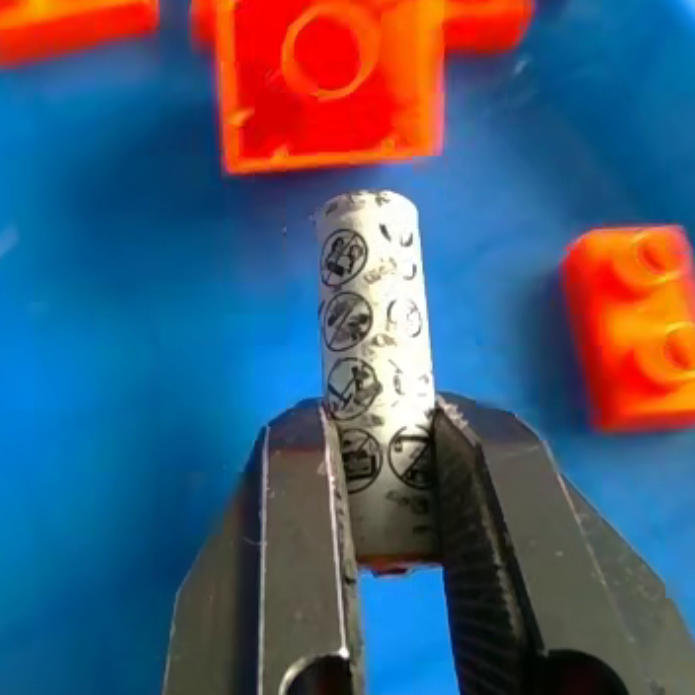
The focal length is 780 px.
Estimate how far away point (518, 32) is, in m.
0.15
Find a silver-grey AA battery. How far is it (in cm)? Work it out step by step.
Location: (376, 336)
Endpoints: (325, 381), (431, 374)
Size in pixels = √((431 - 325)² + (381 - 374)²) = 106 px
Real size ≈ 1.3 cm
Depth = focal length · real size / size in pixels = 780 · 1.3 / 106 = 9.6 cm
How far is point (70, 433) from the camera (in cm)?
12.0
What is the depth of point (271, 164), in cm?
12.5
